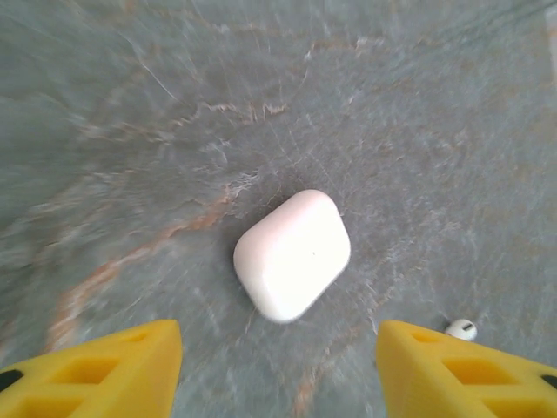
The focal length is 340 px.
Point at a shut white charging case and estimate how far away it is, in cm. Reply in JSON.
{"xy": [293, 254], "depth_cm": 14.3}
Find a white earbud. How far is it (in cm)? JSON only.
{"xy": [461, 329], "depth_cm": 24.7}
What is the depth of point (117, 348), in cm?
7.3
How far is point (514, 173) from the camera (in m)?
0.368
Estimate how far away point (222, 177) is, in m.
0.150
